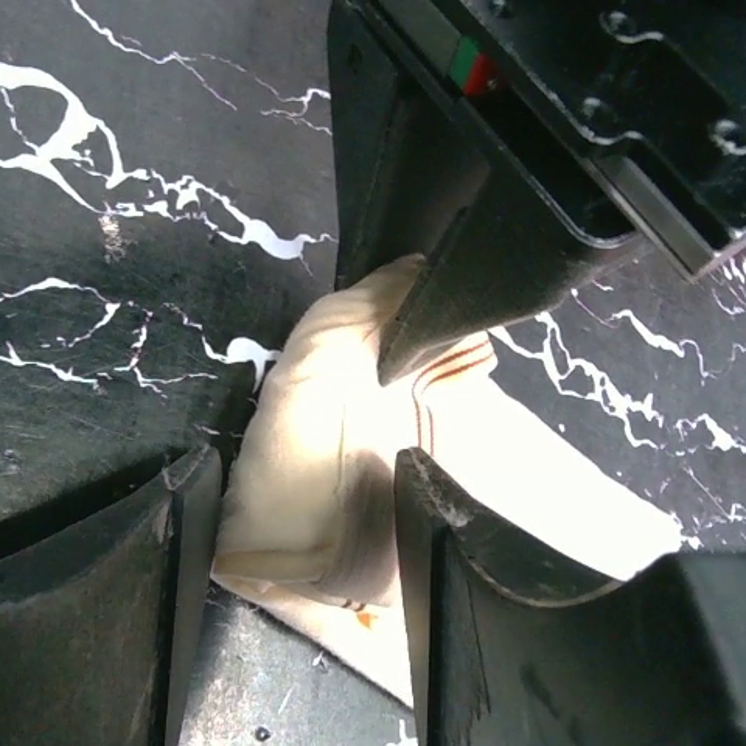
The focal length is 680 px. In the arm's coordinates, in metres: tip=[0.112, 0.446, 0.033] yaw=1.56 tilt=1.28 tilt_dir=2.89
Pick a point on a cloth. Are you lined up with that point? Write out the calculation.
Cloth: at (306, 543)
Going straight down, the gripper lands at: (302, 459)
Error right in the picture: about -0.002 m
Error up in the picture: about -0.019 m
Picture right, in the arm's axes = (cos(yaw), sin(yaw)) = (cos(1.56), sin(1.56)) = (0.011, 1.000)
Picture up, in the arm's axes = (-sin(yaw), cos(yaw)) = (-1.000, 0.011)
Move = error right * picture right + error up * picture up = -0.002 * (0.011, 1.000) + (-0.019) * (-1.000, 0.011) = (0.019, -0.002) m
Goal = tip + move = (0.112, 0.446) + (0.019, -0.002) = (0.131, 0.444) m
Distance to move = sqrt(0.019^2 + (-0.002)^2) = 0.019 m
Lined up (within 0.02 m)? 0.019 < 0.02, so yes
